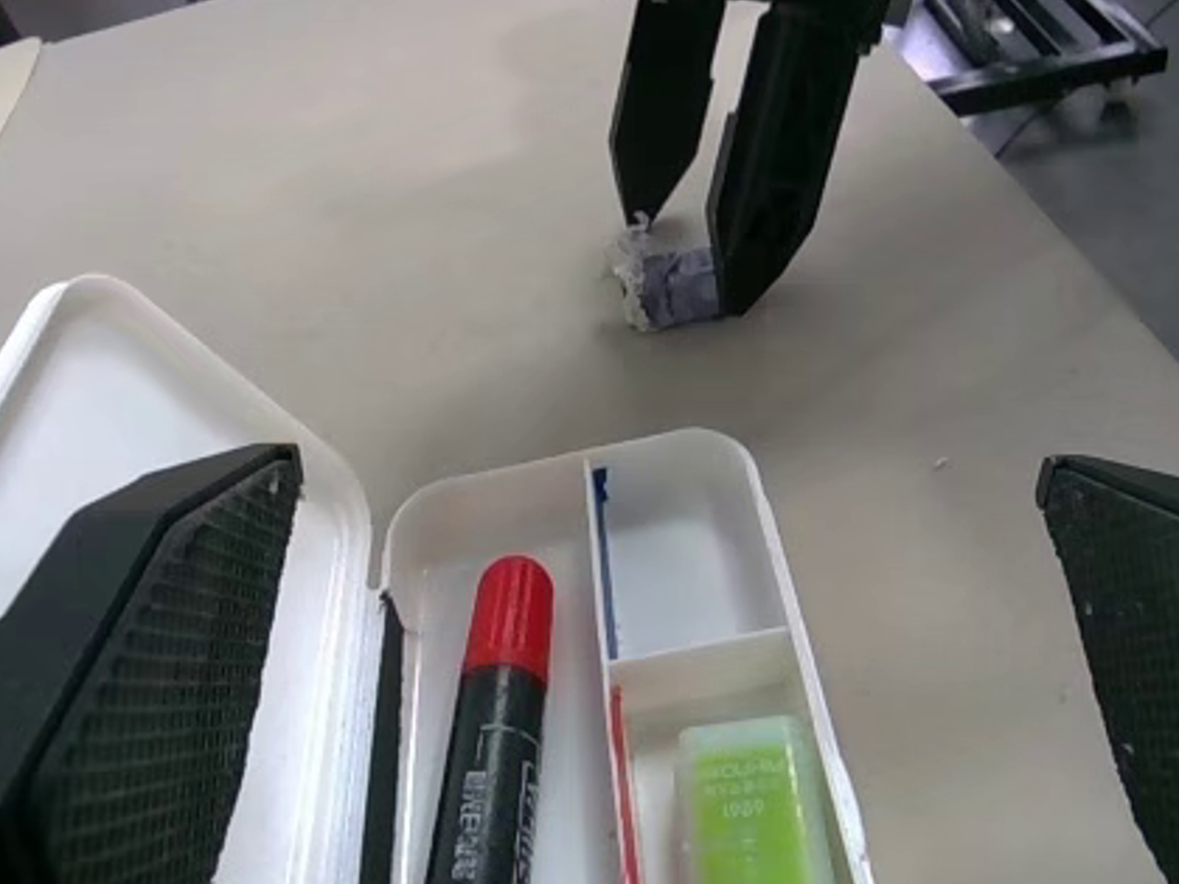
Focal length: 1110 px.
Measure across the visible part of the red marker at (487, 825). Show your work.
Actual size ~ 1.6 cm
Opposite edges: (438, 817), (532, 833)
Apparent size = sqrt((532 - 438)**2 + (833 - 817)**2) = 95 px
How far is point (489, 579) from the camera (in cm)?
23.0
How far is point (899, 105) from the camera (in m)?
0.376
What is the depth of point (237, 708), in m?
0.087
